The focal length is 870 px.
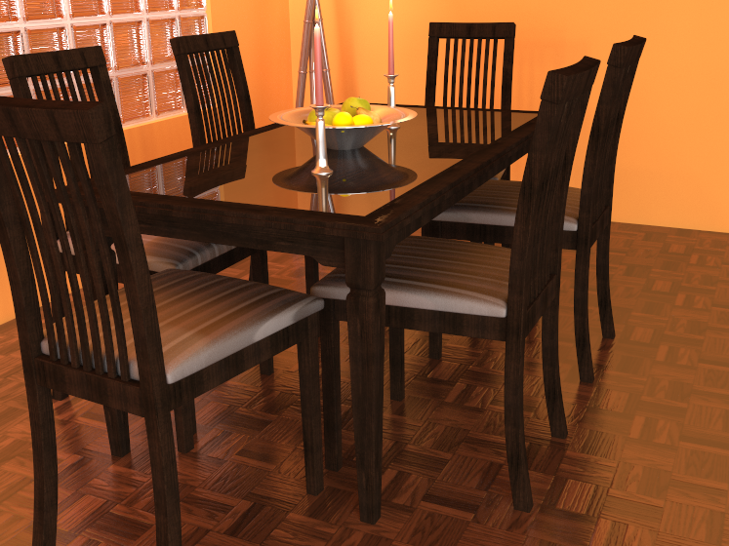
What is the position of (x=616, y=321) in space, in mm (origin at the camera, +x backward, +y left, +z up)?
(-2458, -716, -137)

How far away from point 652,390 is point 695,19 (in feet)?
5.40

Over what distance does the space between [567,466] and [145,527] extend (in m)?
0.83

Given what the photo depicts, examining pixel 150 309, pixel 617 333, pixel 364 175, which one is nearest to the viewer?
pixel 150 309

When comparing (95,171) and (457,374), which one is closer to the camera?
(95,171)

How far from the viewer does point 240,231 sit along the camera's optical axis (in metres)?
1.51

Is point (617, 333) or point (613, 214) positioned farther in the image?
point (613, 214)

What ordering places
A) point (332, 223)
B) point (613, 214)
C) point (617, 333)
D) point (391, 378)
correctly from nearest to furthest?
point (332, 223) → point (391, 378) → point (617, 333) → point (613, 214)

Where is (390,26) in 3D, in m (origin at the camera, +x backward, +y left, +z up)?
(-2.14, -0.07, 0.61)

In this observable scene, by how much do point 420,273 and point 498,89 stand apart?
2.03 metres

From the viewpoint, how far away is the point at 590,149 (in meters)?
1.94

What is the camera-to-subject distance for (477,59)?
277 centimetres

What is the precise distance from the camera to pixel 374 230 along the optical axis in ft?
4.43

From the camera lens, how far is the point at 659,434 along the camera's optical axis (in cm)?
186

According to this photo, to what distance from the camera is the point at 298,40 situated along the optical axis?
3778 mm

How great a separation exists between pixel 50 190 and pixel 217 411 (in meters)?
0.89

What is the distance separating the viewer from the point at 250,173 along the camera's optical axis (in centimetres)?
174

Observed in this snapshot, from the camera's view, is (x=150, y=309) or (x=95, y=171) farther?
(x=150, y=309)

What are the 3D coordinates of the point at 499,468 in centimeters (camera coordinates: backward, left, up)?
(-175, -27, -39)

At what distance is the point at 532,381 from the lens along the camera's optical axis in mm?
2110

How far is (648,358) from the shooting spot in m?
2.22

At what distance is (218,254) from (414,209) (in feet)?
1.91

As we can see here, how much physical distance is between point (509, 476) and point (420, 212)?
0.53 meters
